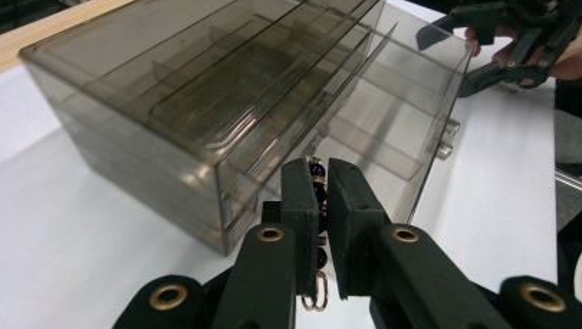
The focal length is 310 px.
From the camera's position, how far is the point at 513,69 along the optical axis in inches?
10.59

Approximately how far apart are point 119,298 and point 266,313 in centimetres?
18.3

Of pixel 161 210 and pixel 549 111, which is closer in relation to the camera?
pixel 161 210

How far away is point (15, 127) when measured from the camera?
0.258 metres

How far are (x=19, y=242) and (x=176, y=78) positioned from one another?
0.521 ft

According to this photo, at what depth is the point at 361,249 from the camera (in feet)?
0.259

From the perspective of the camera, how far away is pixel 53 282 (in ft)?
0.627

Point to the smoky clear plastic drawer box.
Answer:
(201,115)

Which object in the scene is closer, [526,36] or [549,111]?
[526,36]

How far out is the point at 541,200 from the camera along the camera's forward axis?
0.920 feet

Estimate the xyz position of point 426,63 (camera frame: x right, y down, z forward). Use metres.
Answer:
(0.122, -0.091, 0.281)

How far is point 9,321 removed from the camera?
177mm

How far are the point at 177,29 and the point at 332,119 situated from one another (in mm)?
160

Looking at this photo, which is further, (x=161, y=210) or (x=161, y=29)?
(x=161, y=29)

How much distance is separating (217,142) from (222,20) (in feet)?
0.676

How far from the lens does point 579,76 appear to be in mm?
332

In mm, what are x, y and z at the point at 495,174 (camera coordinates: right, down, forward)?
(193, 10, 293)

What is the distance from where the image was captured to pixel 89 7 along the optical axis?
399 mm
